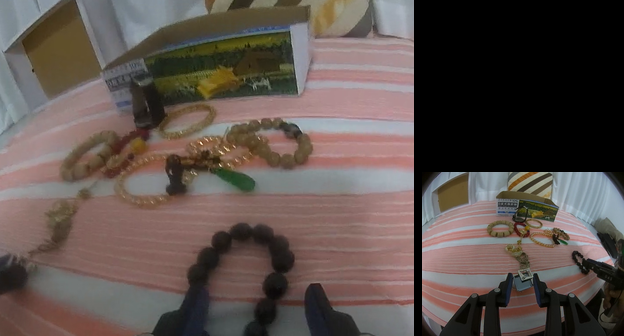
Question: Which has the larger distance to the camera, the green pendant seen at (236,179) or the white box lid seen at (59,45)?
[A] the green pendant [B] the white box lid
Answer: [B] the white box lid

Question: Tell me the distance between the camera and the spot at (358,54).
[A] 0.23 meters [B] 0.38 meters
Answer: [B] 0.38 meters

Question: Who is nearer to the camera, the spot at (107,106) or the spot at (44,286)?
[A] the spot at (44,286) [B] the spot at (107,106)
Answer: [A] the spot at (44,286)

Question: Based on this photo, what's the distance between the white box lid seen at (59,45) and the green pendant seen at (236,179)?
[A] 0.89 meters [B] 2.31 meters [C] 1.43 meters
Answer: [A] 0.89 meters

Question: The spot at (393,94) — depth?
[A] 0.05 meters [B] 0.25 meters [C] 0.11 meters [D] 0.02 meters
Answer: [B] 0.25 meters

Question: Please tell me the depth of the spot at (354,98) as seen from the camera.
[A] 0.13 meters [B] 0.50 meters [C] 0.25 meters [D] 0.97 meters
Answer: [C] 0.25 meters

